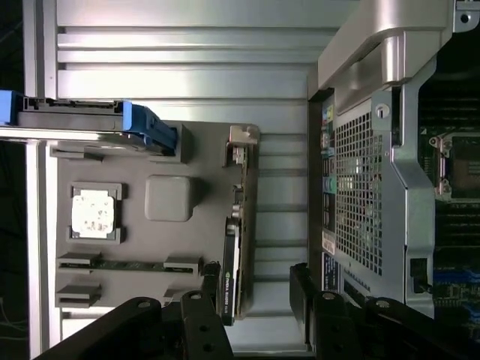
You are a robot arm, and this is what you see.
Judging by the image, how wide do you think the square silver processor chip is? (Unit: inches) Digits only.
=> 1.8
